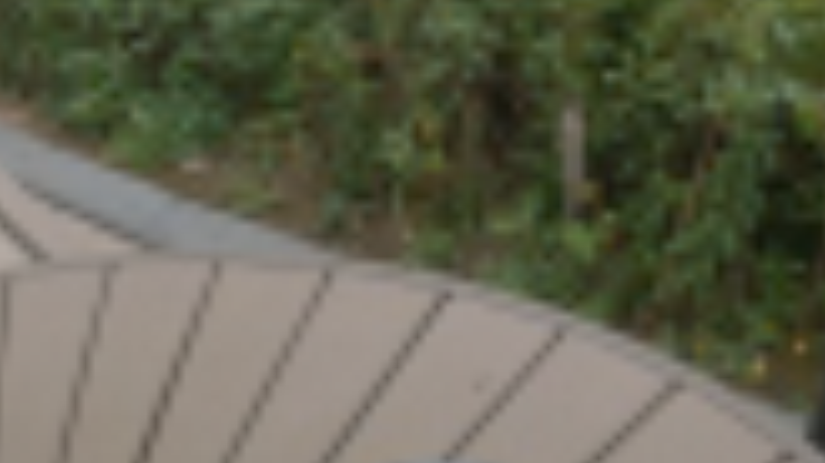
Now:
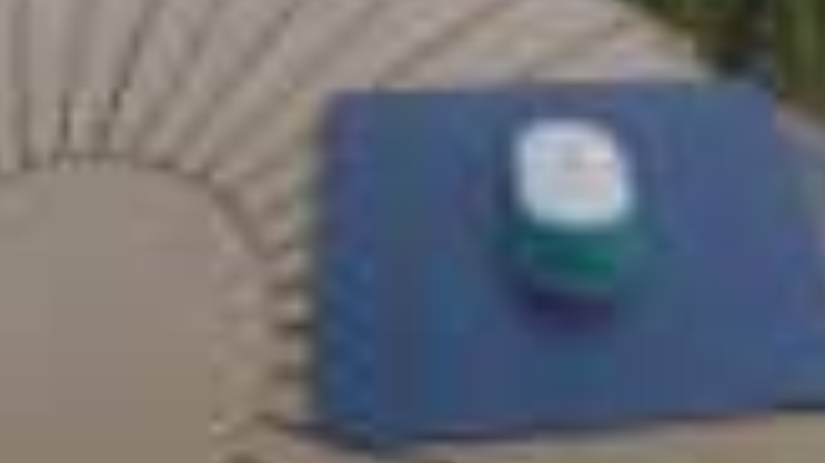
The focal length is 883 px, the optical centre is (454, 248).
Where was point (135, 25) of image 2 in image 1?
[140, 432]
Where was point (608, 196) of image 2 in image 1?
out of view
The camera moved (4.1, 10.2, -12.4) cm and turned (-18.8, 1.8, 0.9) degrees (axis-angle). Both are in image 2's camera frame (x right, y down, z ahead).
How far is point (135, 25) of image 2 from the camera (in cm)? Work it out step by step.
In image 1: (140, 432)
Lens distortion: too large to triangulate
Estimated depth ~ 53.1 cm
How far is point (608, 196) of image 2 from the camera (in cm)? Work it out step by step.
In image 1: out of view, so can't triangulate
Estimated depth ~ 39.5 cm
